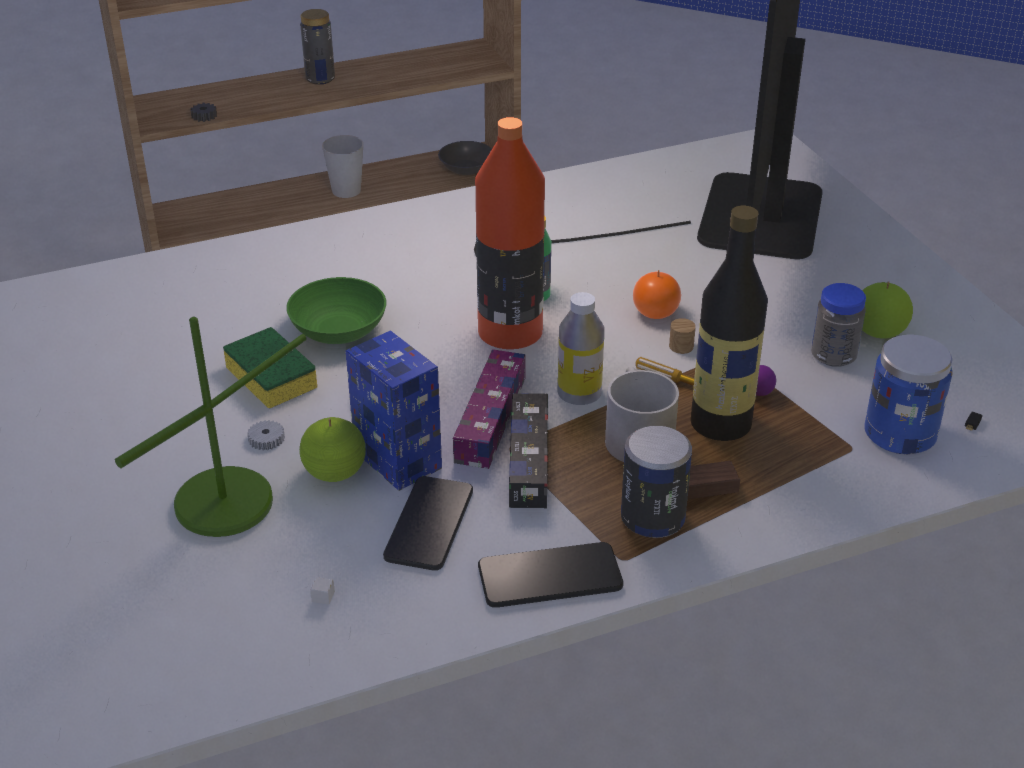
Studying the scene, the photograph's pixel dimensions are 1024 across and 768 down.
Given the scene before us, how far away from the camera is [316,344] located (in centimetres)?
191.5

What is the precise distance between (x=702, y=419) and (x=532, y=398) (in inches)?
8.25

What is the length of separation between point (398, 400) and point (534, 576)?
0.248 m

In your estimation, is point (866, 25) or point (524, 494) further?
point (866, 25)

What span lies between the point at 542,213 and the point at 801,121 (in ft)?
7.449

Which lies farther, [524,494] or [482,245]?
[482,245]

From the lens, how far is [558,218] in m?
2.173

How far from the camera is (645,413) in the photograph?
1.669 metres

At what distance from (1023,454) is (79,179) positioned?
8.673 ft

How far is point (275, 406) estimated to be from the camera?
1809 mm

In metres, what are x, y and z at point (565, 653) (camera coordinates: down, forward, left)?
(0.449, 2.382, -0.089)

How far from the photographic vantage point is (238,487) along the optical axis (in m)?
1.667

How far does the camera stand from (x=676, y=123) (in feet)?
12.751

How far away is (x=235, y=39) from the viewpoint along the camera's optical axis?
4.321 metres

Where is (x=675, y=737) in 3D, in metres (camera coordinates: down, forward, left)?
(0.555, 2.244, -0.257)

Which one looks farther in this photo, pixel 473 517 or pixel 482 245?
pixel 482 245

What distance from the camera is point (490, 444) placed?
1699 mm

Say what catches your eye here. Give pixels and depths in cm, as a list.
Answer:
- bottle (510, 242): 180.4 cm
- cylinder (682, 336): 188.1 cm
